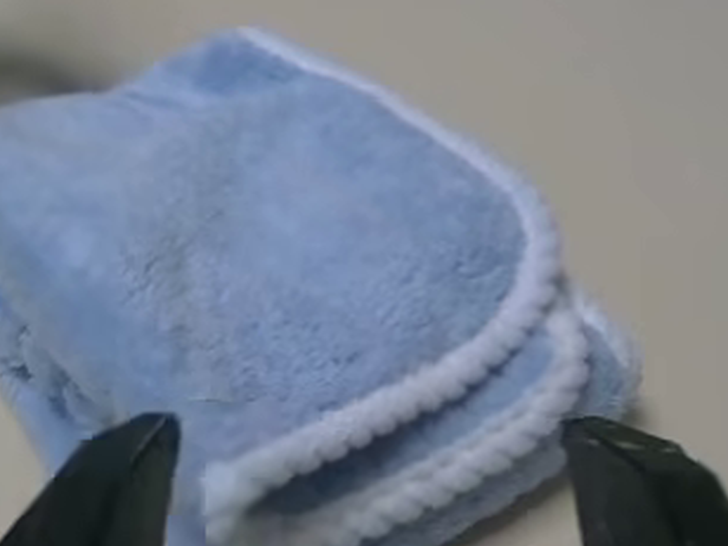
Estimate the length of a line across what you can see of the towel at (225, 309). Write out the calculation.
Physical span ≈ 12.7 cm
Endpoints: (29, 430), (482, 152)
Span in pixels = √((482 − 29)² + (430 − 152)²) = 532 px
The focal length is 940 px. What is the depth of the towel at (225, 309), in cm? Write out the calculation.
Depth = focal length × physical span / span in pixels = 940 × 12.7 / 532 = 22.4 cm
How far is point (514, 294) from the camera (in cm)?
20.1
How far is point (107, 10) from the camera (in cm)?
37.4
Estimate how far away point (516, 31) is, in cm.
36.5
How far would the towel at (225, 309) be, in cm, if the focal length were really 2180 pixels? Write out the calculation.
Depth = focal length × physical span / span in pixels = 2180 × 12.7 / 532 = 52.0 cm
